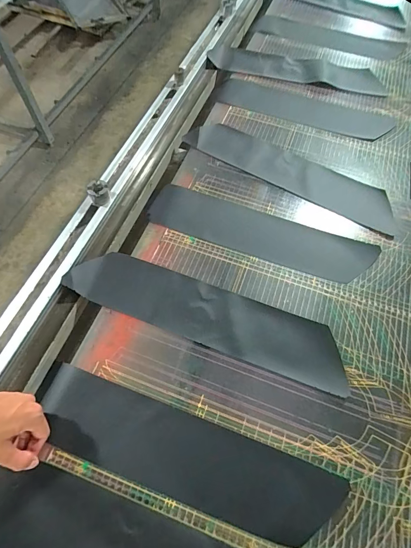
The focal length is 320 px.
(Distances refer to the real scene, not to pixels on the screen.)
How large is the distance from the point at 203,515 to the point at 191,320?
10.32 inches

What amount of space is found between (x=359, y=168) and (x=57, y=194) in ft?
4.43

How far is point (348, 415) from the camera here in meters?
0.47

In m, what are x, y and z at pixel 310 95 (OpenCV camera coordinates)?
(0.244, -0.415, 0.744)

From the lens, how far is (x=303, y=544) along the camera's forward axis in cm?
40.3

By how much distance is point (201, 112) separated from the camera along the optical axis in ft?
2.44

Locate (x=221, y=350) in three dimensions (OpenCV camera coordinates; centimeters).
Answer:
(2.5, 12.1, 50.9)

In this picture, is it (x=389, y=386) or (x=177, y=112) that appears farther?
(x=177, y=112)

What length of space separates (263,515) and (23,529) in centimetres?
30.1

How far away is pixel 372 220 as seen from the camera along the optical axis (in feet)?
2.01

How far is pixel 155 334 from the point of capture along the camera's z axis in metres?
0.52

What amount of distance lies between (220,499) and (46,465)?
9.33 inches

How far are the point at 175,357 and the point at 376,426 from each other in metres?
0.31

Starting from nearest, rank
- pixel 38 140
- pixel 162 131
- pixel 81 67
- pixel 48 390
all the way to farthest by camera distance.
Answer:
pixel 48 390, pixel 162 131, pixel 38 140, pixel 81 67

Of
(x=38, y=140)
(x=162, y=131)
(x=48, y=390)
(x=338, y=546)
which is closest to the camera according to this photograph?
(x=338, y=546)

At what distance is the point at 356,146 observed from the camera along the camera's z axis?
69.0cm

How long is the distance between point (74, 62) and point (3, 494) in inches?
82.14

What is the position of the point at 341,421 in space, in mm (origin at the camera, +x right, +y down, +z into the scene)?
(198, 215, 465)

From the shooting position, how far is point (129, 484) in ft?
1.40

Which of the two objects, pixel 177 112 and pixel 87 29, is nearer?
pixel 177 112

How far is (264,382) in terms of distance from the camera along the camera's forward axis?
1.596 feet

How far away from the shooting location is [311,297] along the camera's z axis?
1.800ft

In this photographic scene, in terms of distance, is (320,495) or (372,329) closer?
(320,495)
